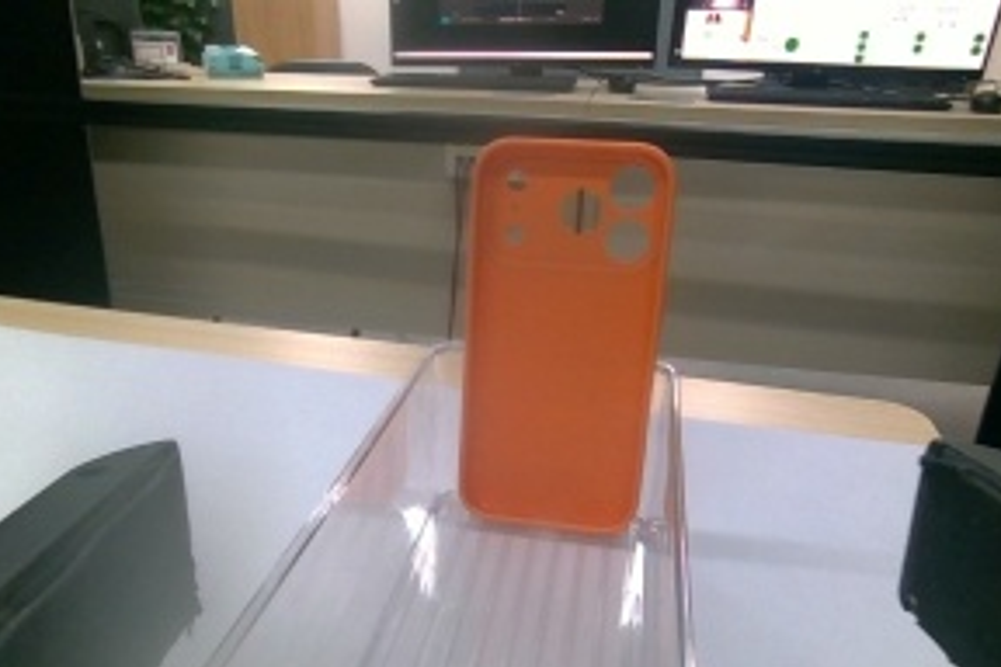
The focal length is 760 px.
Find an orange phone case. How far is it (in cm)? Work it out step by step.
Position in the image: (575, 196)
Edges: (550, 525), (576, 140)
Apparent size = √((576 − 550)² + (525 − 140)²) = 386 px
Physical size ≈ 15.2 cm
Distance from the camera = focal length × physical size ÷ apparent size = 760 × 15.2 ÷ 386 = 29.9 cm
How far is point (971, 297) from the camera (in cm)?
139.9
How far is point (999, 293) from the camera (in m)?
1.39
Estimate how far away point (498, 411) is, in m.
0.31
